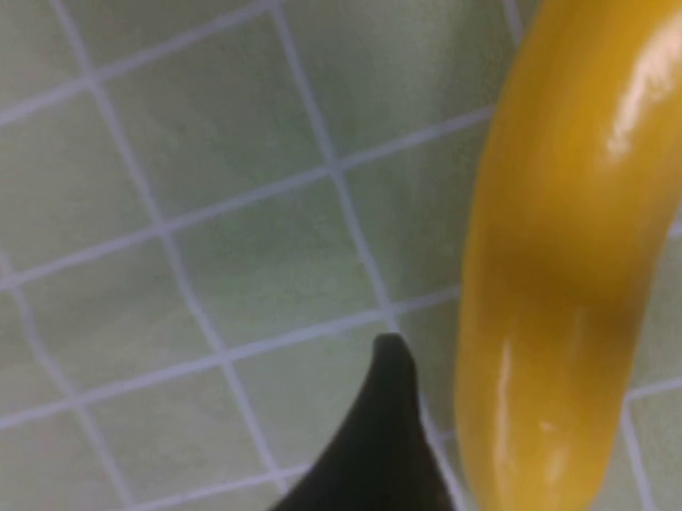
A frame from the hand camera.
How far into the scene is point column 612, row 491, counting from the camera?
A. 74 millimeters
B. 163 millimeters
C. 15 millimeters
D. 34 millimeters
B
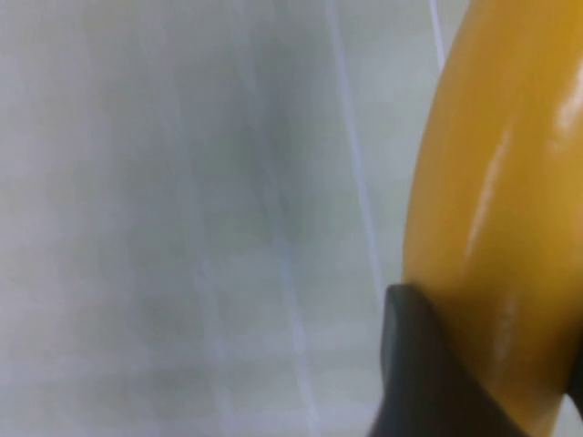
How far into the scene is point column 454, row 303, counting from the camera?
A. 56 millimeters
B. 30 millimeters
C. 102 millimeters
C
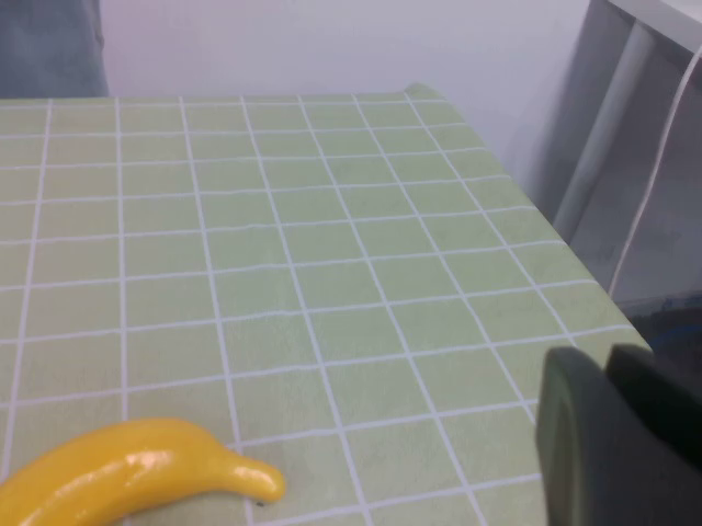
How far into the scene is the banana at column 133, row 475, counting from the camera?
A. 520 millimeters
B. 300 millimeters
B
